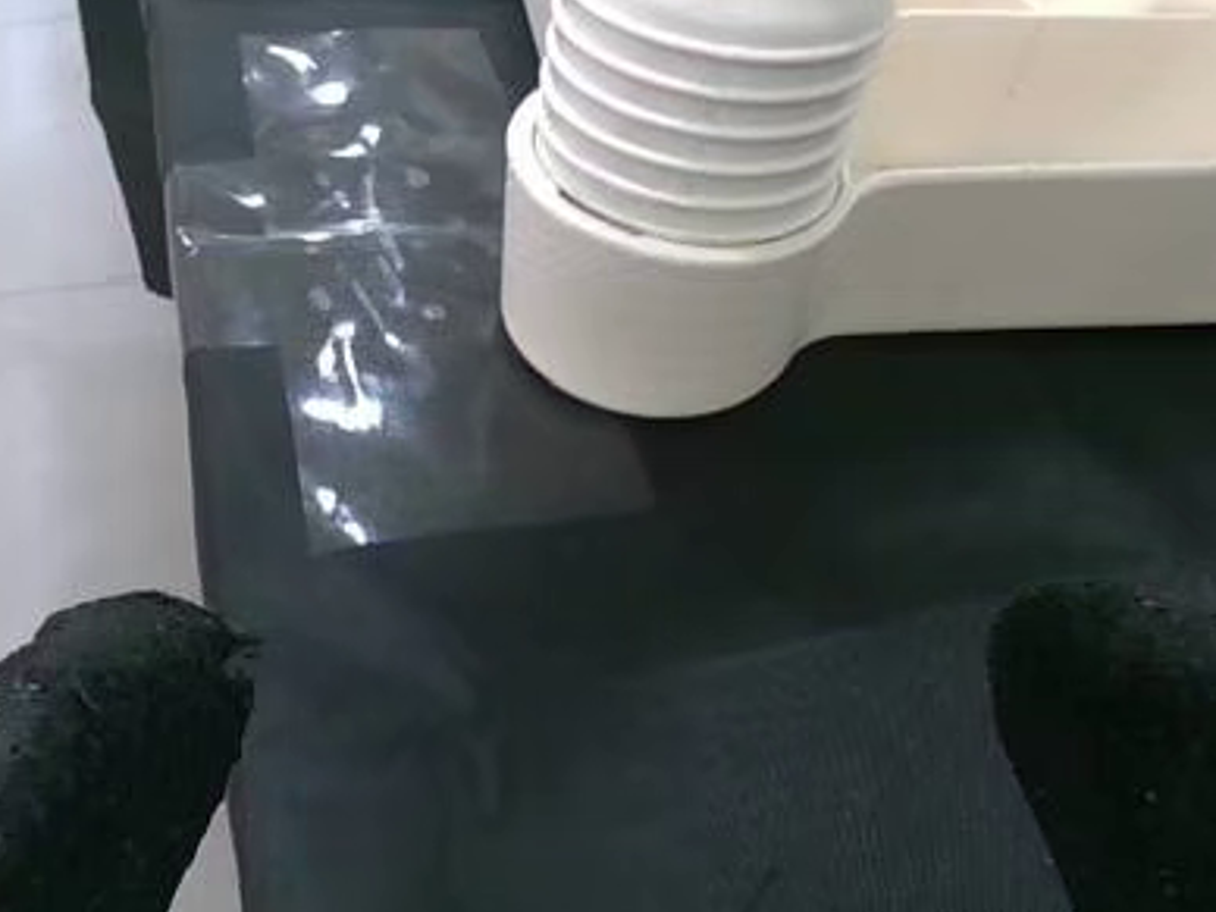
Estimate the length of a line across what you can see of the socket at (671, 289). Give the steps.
Real size: about 5.9 cm
Opposite edges: (507, 234), (807, 335)
Apparent size = sqrt((807 - 507)^2 + (335 - 234)^2) = 317 px
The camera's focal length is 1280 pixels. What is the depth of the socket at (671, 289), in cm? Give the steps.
Distance = focal length * real size / apparent size = 1280 * 5.9 / 317 = 23.8 cm
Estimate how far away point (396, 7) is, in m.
0.32
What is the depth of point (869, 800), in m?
0.19
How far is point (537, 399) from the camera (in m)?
0.24
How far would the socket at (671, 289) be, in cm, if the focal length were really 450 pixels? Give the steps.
Distance = focal length * real size / apparent size = 450 * 5.9 / 317 = 8.4 cm
